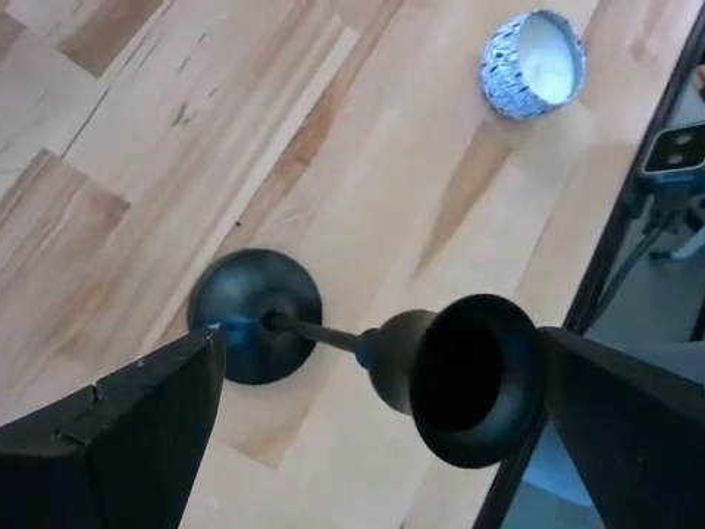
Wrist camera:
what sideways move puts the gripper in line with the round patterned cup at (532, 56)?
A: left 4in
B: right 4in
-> B
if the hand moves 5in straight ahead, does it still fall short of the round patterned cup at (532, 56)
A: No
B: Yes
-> B
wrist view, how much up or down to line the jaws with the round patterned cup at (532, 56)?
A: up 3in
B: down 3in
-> A
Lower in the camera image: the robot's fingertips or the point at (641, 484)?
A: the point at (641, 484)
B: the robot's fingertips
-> A
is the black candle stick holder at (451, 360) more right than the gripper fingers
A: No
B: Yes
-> B
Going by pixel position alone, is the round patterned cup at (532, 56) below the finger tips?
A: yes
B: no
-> B
